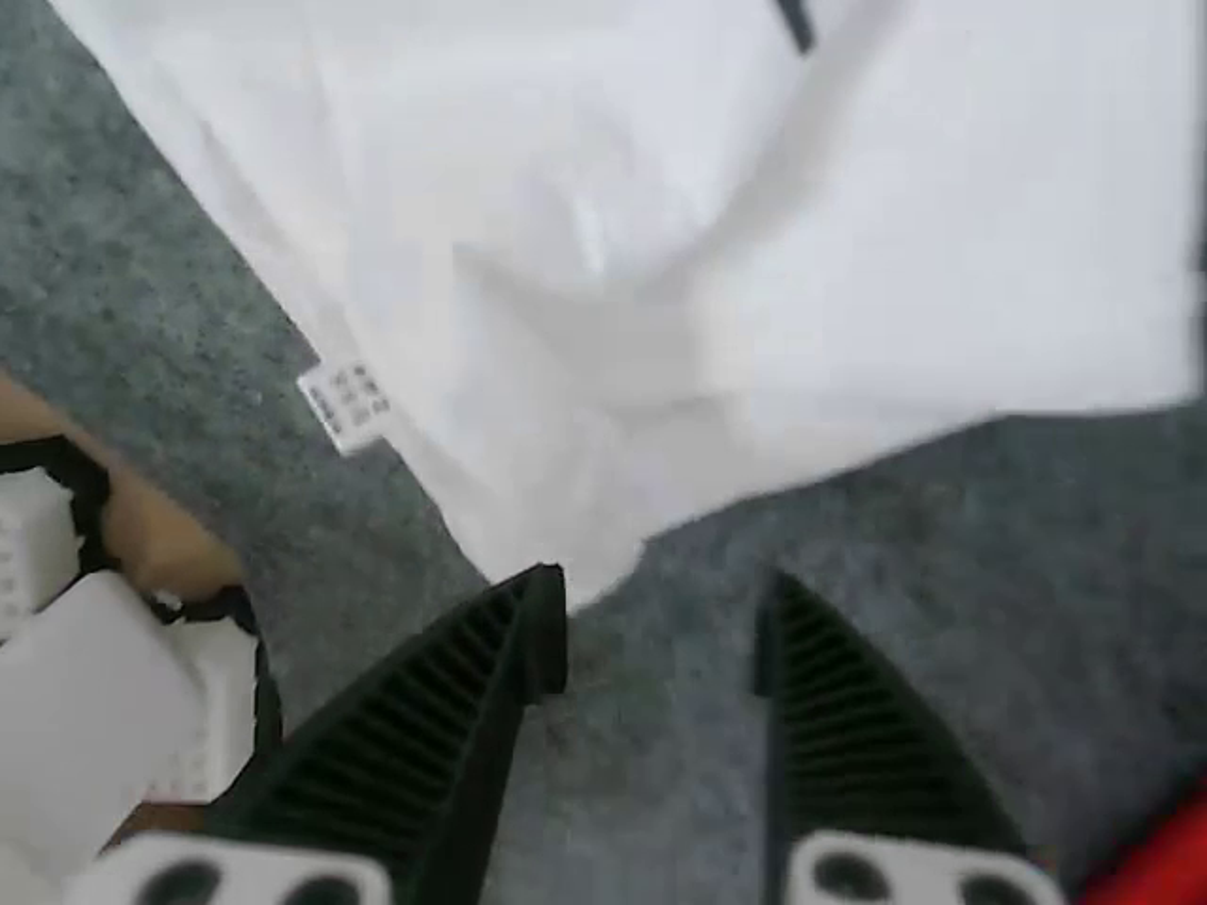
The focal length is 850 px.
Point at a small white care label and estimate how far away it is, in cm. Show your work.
Position in the image: (346, 396)
Opposite edges: (325, 365), (373, 441)
Apparent span = √((373 − 325)² + (441 − 365)²) = 90 px
Physical span ≈ 1.8 cm
Depth = focal length × physical span / apparent span = 850 × 1.8 / 90 = 17.0 cm
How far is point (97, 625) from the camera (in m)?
0.173
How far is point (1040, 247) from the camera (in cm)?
12.7
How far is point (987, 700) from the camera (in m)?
0.171
